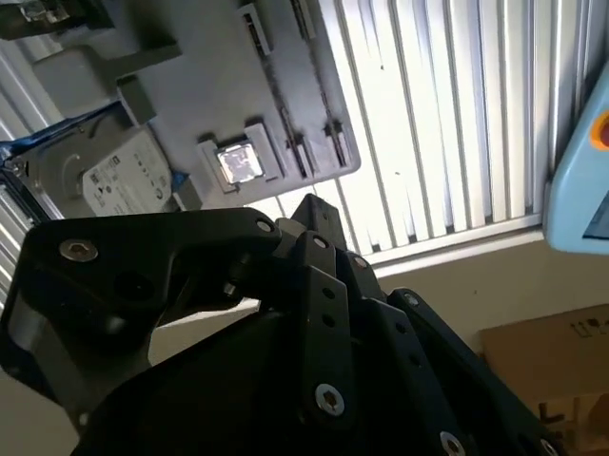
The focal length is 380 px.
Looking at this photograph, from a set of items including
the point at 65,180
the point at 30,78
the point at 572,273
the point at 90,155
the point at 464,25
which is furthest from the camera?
the point at 572,273

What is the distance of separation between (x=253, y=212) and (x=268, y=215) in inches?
10.89

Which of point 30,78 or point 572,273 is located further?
point 572,273

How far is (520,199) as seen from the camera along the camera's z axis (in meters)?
0.373

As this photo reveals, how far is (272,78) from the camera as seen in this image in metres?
0.312

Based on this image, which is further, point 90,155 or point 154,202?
point 154,202

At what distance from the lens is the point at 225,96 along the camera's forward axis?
0.320 m

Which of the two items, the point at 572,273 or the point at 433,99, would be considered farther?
the point at 572,273

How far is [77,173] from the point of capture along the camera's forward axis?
239mm

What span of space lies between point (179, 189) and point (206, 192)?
37 mm

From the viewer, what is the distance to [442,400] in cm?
7.3

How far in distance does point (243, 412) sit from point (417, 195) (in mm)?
342

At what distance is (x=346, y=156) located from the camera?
0.342 metres

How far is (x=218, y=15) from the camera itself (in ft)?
0.948

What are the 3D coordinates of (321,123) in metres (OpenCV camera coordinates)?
(0.015, -0.091, 0.330)

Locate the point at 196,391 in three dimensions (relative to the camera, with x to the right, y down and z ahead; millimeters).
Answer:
(-18, 27, 62)

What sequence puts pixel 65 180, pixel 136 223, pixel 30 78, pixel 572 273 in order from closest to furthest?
pixel 136 223
pixel 65 180
pixel 30 78
pixel 572 273

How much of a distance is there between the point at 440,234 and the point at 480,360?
1.051 ft

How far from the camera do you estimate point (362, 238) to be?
1.324ft

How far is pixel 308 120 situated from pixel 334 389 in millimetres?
291

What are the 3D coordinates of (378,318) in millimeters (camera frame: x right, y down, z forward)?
(18, 22, 92)

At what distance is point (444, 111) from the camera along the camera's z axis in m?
0.332

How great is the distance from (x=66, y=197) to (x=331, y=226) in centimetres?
17.8
